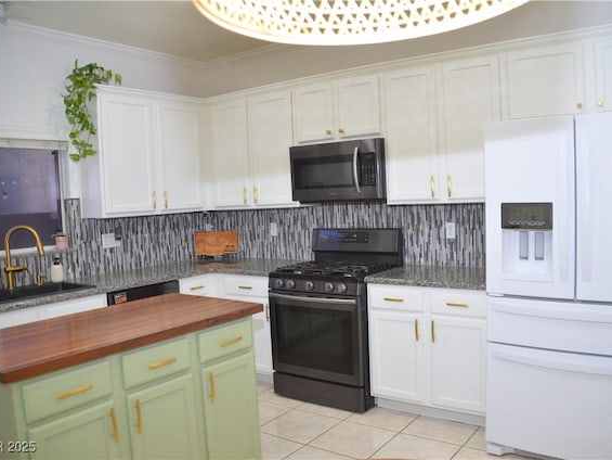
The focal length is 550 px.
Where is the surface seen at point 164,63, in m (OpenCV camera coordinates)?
(-1.19, -1.40, 4.64)

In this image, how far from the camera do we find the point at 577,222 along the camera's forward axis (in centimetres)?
254

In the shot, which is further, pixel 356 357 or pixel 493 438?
pixel 356 357

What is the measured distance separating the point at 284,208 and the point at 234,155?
1.93ft

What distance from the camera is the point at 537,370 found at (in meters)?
2.68

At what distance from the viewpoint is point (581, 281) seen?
2.54 m

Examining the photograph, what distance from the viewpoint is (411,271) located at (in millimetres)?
3558

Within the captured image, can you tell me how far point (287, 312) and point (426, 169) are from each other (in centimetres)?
133

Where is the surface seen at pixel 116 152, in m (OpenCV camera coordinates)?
(-1.35, -0.55, 3.94)

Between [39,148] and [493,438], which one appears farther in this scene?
[39,148]

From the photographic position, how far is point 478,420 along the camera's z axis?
126 inches

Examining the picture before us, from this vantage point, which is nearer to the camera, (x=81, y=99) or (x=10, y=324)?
(x=10, y=324)

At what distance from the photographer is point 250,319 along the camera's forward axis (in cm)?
267

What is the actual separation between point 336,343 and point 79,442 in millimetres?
1843

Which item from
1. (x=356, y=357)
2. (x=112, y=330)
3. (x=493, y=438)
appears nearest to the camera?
(x=112, y=330)

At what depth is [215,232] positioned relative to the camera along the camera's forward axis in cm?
476

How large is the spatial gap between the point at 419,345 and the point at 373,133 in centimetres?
141

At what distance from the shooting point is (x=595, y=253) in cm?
250

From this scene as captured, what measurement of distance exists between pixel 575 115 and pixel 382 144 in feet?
4.32

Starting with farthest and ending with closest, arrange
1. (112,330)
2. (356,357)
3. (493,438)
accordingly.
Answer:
(356,357) → (493,438) → (112,330)

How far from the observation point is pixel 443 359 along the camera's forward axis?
3.21m

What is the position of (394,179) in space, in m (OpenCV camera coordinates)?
(0.59, -0.33, 3.60)

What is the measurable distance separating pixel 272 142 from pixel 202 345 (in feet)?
7.00
